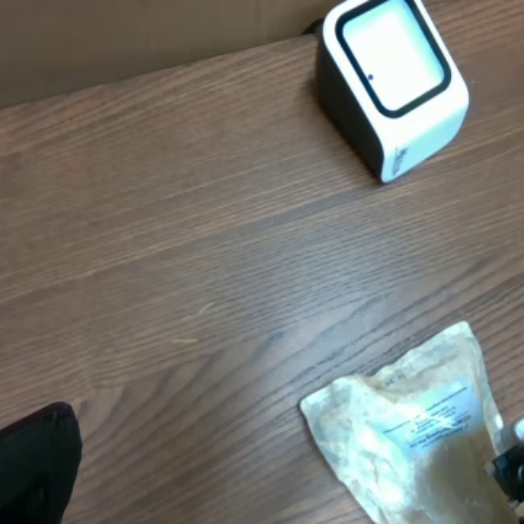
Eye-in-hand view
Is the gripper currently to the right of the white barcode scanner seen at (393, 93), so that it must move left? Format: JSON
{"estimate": false}
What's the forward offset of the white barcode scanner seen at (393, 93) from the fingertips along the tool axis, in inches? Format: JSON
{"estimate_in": 11.9}
